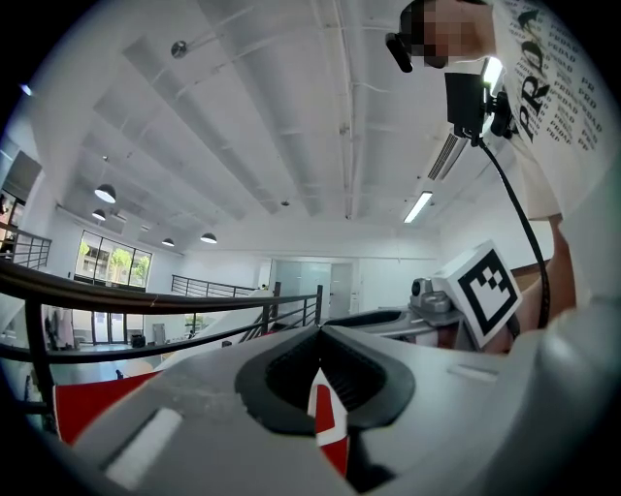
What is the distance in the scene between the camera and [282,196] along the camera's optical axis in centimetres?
387.4

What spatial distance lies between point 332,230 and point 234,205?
3279 mm

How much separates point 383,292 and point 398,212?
2.25 meters

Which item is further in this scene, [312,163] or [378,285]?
[378,285]

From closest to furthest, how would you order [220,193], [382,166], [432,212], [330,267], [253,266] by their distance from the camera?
1. [382,166]
2. [432,212]
3. [220,193]
4. [253,266]
5. [330,267]

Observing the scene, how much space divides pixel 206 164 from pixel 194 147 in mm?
502

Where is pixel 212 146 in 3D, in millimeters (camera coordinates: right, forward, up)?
(-2008, 2149, 2084)

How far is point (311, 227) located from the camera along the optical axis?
175.78 inches

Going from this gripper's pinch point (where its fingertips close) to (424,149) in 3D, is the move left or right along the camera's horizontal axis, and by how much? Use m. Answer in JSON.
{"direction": "right", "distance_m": 1.819}

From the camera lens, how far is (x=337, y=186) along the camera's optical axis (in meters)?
3.24

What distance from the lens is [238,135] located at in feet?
6.78

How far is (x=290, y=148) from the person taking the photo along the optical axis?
92.74 inches

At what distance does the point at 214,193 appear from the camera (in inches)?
144.17

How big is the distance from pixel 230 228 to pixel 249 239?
1052 millimetres

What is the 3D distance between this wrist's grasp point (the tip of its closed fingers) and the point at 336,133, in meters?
2.55

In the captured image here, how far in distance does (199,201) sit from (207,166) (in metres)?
1.58

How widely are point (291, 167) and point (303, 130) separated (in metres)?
0.84

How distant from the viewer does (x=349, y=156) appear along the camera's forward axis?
212.1 centimetres

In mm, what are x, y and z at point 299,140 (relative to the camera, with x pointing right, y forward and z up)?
(-260, 2183, 1955)

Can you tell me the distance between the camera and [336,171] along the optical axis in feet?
9.17

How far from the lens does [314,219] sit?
4491mm

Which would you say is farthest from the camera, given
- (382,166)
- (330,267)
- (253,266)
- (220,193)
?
(330,267)

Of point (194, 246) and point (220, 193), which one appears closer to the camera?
point (220, 193)

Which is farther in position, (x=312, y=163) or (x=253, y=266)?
(x=253, y=266)

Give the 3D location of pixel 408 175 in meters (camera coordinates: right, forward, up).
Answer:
(1.870, 2.423, 1.532)

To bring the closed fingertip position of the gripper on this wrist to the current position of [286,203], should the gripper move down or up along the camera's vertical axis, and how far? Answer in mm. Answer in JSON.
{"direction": "up", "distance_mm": 1068}

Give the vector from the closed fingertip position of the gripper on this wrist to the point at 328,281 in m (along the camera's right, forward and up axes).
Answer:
(0.566, 5.674, -1.125)
